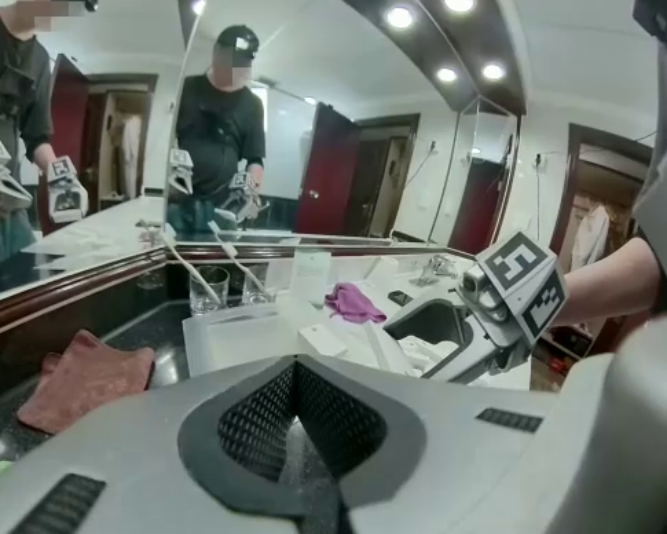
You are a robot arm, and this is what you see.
is point (347, 120) nearer to camera compared to point (182, 289)
Answer yes or no. Answer: no
Measure the straight-line distance from point (350, 225) to point (189, 366). Give it in m. Answer: 2.47
Could you estimate how far point (112, 180) is from the camera (m)? Answer: 1.45
Find out if point (189, 366) is farther than 0.09 meters from the camera
Answer yes or no. Answer: yes
Taking point (479, 172) as the closer one, how much farther is point (350, 225) (m)? Answer: 1.26
Guess how far point (114, 154) is from the lens. Give it in m. Answer: 1.34
